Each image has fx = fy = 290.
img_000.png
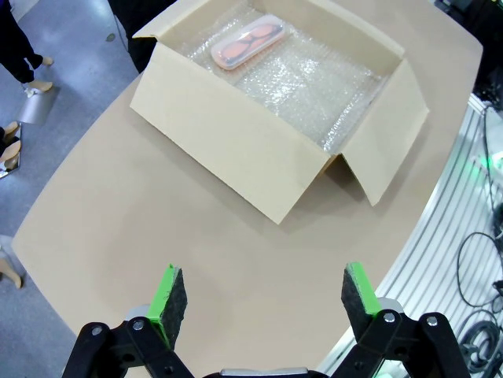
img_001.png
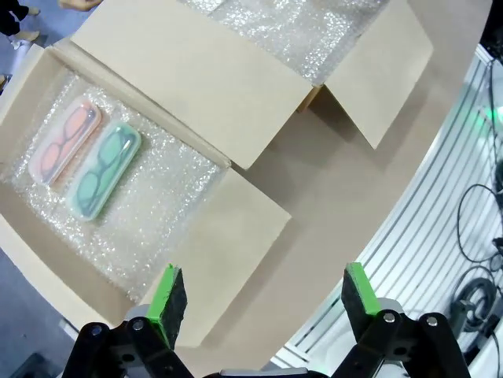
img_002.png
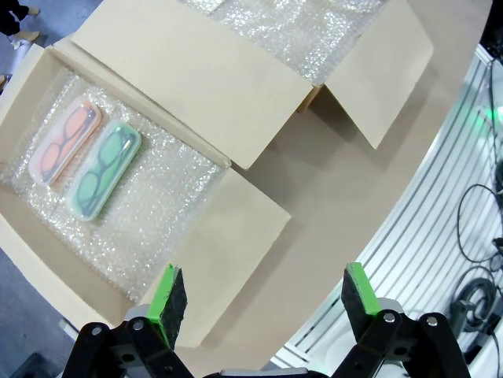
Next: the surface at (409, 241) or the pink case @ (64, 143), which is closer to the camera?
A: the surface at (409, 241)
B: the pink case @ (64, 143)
B
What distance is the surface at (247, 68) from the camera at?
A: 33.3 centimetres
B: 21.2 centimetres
A
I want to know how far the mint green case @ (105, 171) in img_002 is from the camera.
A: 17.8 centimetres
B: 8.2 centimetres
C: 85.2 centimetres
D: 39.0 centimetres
D
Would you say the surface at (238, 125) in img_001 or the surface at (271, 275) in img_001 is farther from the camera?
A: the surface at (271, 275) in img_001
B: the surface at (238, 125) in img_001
A
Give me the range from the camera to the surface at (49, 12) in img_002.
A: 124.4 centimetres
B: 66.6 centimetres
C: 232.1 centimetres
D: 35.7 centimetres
A
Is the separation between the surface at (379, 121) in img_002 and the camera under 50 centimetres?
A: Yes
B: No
A
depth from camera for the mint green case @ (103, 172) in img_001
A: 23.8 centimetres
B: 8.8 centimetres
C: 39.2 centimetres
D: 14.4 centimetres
C
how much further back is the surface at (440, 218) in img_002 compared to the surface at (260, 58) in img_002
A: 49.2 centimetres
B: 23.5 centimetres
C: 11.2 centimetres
B
